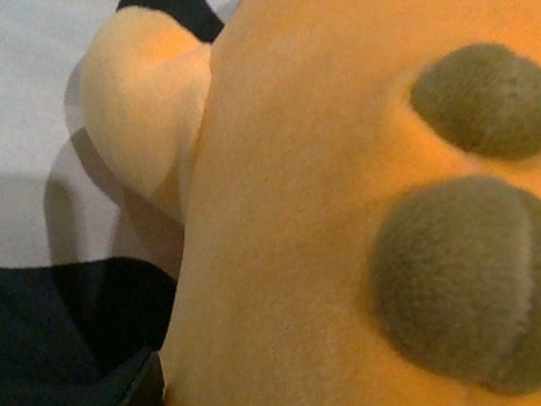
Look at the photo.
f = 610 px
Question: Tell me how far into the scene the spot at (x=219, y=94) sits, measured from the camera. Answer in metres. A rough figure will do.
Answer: About 0.13 metres

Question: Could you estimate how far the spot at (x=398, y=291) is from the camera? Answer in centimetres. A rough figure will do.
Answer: About 6 centimetres

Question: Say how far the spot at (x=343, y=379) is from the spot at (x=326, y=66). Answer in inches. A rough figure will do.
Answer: About 2 inches

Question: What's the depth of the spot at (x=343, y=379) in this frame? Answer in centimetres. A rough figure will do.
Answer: About 7 centimetres

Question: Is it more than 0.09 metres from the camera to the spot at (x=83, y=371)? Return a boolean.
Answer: True

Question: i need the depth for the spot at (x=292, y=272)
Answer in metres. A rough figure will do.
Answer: About 0.08 metres

